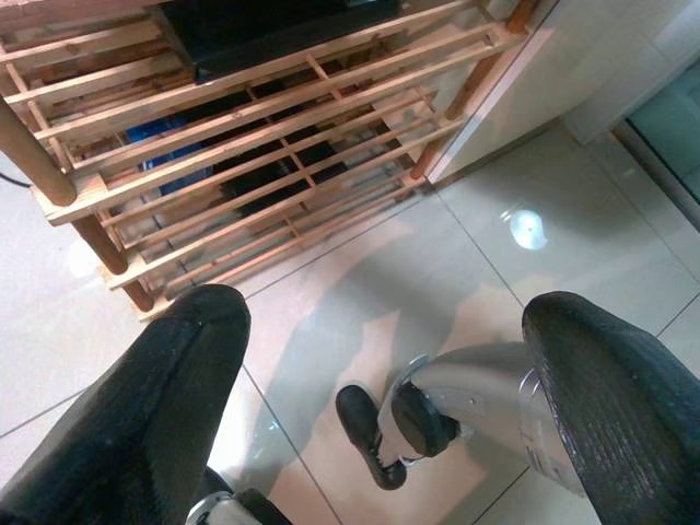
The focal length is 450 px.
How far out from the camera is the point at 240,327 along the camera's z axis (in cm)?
9.3

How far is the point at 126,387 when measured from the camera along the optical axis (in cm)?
6.2

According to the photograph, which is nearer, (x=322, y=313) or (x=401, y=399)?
(x=401, y=399)

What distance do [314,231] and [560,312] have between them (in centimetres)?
76.3

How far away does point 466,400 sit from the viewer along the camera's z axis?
0.387 metres

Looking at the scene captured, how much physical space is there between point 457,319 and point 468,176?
1.035ft

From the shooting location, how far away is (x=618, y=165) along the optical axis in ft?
3.473

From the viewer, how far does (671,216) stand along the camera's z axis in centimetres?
105.6

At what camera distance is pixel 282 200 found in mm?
719

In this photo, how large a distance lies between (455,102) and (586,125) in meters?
0.602

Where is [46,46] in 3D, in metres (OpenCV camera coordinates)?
(-0.301, -0.214, 0.425)

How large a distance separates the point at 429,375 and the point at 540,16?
0.453 metres

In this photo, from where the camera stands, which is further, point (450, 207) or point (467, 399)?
point (450, 207)

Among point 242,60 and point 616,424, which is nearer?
point 616,424

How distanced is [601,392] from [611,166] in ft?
3.820

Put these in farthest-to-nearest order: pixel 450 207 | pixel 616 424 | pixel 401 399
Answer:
1. pixel 450 207
2. pixel 401 399
3. pixel 616 424

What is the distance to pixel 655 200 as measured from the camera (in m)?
1.059

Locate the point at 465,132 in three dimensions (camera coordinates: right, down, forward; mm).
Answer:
(193, -230, 767)

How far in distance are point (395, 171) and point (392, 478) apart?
1.877ft

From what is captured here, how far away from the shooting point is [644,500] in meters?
0.065

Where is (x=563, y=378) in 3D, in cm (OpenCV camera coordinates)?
(4.1, 2.3, 8.7)

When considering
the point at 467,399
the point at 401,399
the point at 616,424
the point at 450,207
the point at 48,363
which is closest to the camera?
the point at 616,424

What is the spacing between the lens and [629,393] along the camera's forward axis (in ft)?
0.220
